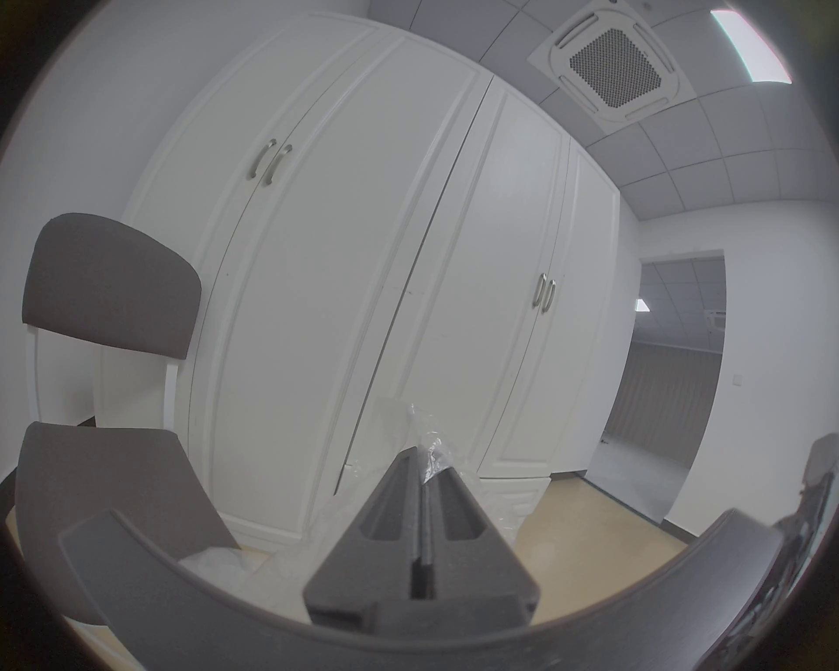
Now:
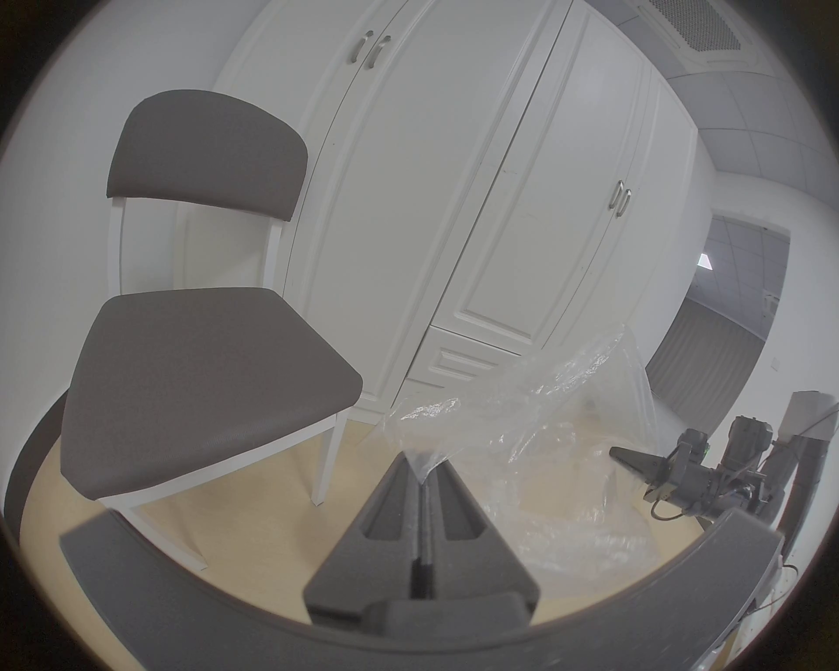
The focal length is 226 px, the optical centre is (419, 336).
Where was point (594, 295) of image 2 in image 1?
[530, 398]
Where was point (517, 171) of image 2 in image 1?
[424, 290]
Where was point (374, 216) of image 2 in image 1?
[270, 354]
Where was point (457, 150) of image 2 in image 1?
[355, 276]
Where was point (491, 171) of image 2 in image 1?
[395, 295]
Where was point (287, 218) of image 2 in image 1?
[182, 356]
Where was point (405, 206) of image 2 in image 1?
[301, 343]
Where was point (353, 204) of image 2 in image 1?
[248, 342]
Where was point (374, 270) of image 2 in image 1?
[275, 411]
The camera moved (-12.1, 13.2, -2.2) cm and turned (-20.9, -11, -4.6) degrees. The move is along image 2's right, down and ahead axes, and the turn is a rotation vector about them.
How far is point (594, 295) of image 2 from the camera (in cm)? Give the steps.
In image 1: (530, 398)
Lens distortion: too large to triangulate
Depth by eye ≈ 63.4 cm
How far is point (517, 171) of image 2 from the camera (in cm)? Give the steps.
In image 1: (424, 290)
Lens distortion: too large to triangulate
Depth by eye ≈ 45.2 cm
